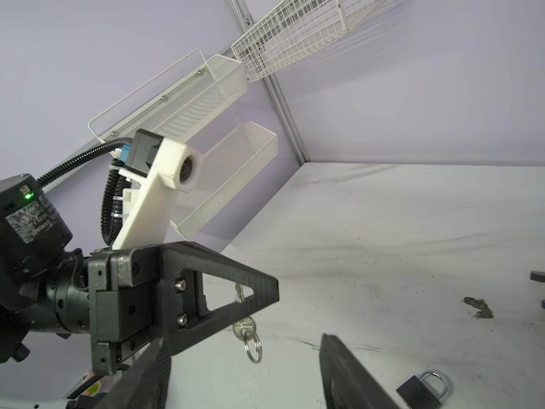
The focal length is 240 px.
Question: With x increasing to the right across the image, is the x-coordinate of the small silver key located at [243, 326] greater than that of the black padlock located at [422, 394]? Answer in JSON.
Answer: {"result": "no"}

Question: Starting at the camera, which would the arm touch after the shorter straight move, the black padlock located at [422, 394] or the small silver key located at [243, 326]? Answer in JSON.
Answer: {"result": "the small silver key"}

Question: Is the black padlock located at [422, 394] the wrong answer to 'which is more to the right in this image, the black padlock located at [422, 394] or the small silver key located at [243, 326]?'
Answer in JSON.
Answer: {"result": "no"}

